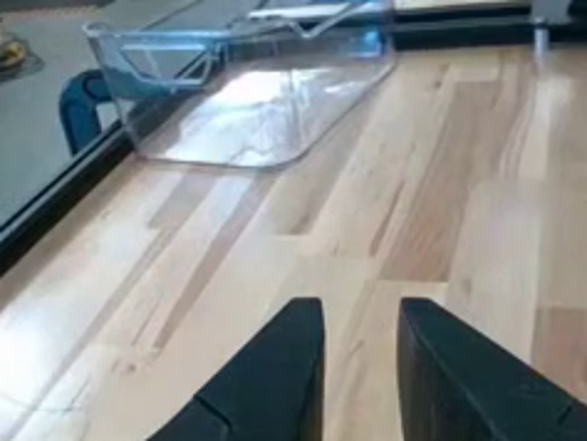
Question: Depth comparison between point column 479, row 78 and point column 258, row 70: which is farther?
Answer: point column 479, row 78

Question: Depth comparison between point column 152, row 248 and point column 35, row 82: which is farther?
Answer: point column 35, row 82

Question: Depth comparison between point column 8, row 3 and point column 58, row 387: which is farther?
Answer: point column 8, row 3

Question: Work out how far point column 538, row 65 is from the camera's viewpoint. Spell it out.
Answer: sixty-six centimetres

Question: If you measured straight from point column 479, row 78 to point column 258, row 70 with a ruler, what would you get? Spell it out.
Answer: twenty-one centimetres

